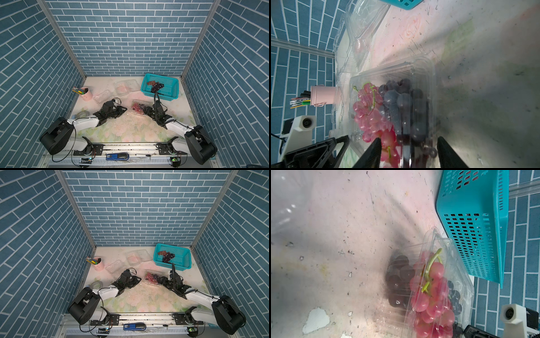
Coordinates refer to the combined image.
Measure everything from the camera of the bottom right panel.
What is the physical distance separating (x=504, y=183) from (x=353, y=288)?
504 millimetres

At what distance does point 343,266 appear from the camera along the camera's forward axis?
13.8 cm

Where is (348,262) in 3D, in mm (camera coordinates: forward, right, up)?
(142, -54, -8)

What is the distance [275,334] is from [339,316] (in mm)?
47

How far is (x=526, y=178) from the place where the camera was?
0.635 m

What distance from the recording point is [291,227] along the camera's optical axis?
0.108 m

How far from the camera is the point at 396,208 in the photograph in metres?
0.205

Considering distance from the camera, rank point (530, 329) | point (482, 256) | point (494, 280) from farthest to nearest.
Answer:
point (494, 280), point (482, 256), point (530, 329)

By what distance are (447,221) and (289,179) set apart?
260mm

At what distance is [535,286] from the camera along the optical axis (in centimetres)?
55.9

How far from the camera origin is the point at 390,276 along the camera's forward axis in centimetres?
18.7

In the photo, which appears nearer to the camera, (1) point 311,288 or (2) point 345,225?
(1) point 311,288

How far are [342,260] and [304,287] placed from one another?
3.7cm

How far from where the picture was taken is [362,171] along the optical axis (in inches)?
6.44

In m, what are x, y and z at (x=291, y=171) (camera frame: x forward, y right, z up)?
(0.112, -0.079, 0.052)

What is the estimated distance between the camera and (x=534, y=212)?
629 mm

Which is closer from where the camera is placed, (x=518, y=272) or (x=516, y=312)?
(x=516, y=312)
